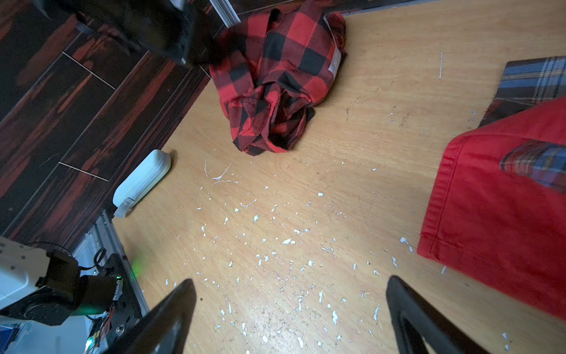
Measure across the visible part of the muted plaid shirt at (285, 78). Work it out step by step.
True span: about 21.5 cm
Opposite edges: (220, 97), (339, 64)
Span in pixels = sqrt((339 - 220)^2 + (97 - 64)^2) = 123 px
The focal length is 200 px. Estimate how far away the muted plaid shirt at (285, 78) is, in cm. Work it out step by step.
Distance = focal length * true span / span in pixels = 200 * 21.5 / 123 = 35.0 cm
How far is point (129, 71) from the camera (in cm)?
56.5
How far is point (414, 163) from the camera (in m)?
0.25
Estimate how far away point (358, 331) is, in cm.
20.8
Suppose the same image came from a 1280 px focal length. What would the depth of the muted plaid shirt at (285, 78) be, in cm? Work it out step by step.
Distance = focal length * true span / span in pixels = 1280 * 21.5 / 123 = 223.7 cm
